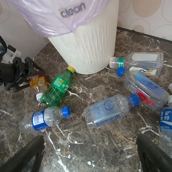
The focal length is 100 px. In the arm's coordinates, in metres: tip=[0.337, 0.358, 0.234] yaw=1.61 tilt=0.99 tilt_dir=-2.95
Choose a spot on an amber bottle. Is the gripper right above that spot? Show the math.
Amber bottle: pixel (38, 84)
Spot straight below the gripper: (106, 140)
Gap right in the picture ~ -0.234 m
Gap up in the picture ~ 0.175 m
Picture right, in the arm's axes = (cos(yaw), sin(yaw)) = (cos(1.61), sin(1.61)) = (-0.039, 0.999)
Picture up, in the arm's axes = (-sin(yaw), cos(yaw)) = (-0.999, -0.039)
Move = gap right * picture right + gap up * picture up = -0.234 * (-0.039, 0.999) + 0.175 * (-0.999, -0.039) = (-0.166, -0.241) m
Goal = tip + move = (0.337, 0.358) + (-0.166, -0.241) = (0.171, 0.117) m
Length of the move = sqrt((-0.166)**2 + (-0.241)**2) = 0.293 m
Lined up (within 0.02 m)? 0.293 >= 0.02, so no
